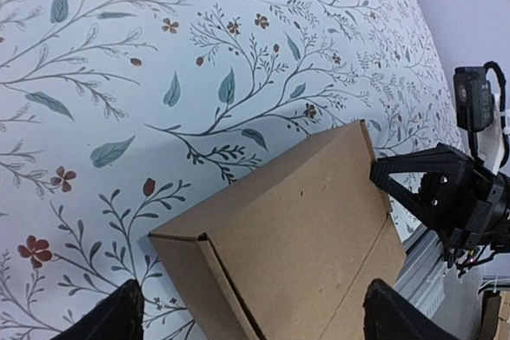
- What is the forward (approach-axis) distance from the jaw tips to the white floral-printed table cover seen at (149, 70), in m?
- approximately 0.133 m
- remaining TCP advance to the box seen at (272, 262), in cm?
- approximately 3.4 cm
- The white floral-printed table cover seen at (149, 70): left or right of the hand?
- left
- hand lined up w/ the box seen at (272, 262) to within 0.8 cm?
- no
